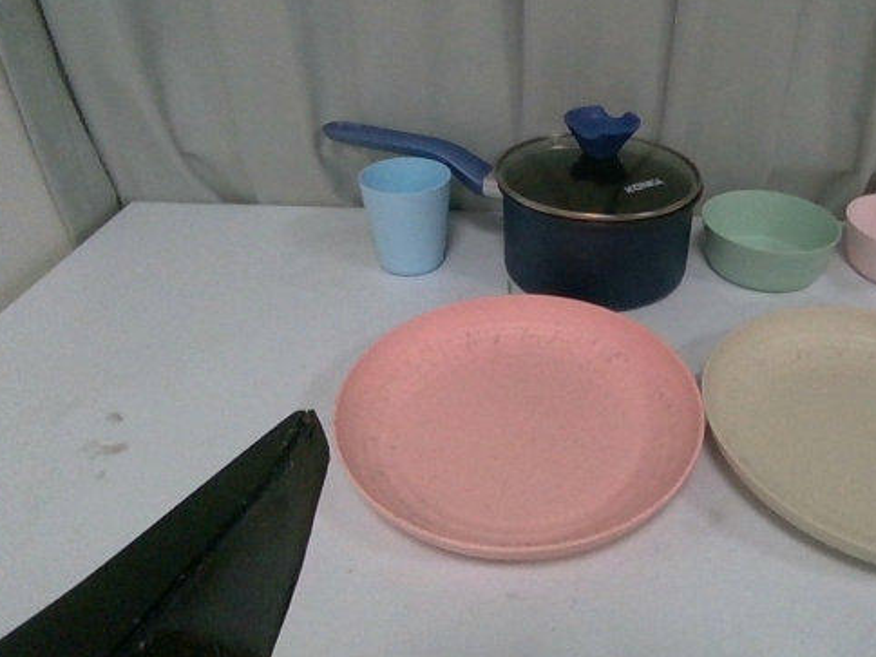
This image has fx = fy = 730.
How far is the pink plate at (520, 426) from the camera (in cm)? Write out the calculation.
Real span ≈ 21.7 cm
Edges: (335, 427), (703, 427)
Span in the image = 703 - 335 = 368 px
Distance from the camera = focal length * real span / span in the image = 730 * 21.7 / 368 = 43.0 cm
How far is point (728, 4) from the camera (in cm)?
58.8
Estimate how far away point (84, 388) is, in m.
0.495
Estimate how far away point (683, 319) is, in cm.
57.8
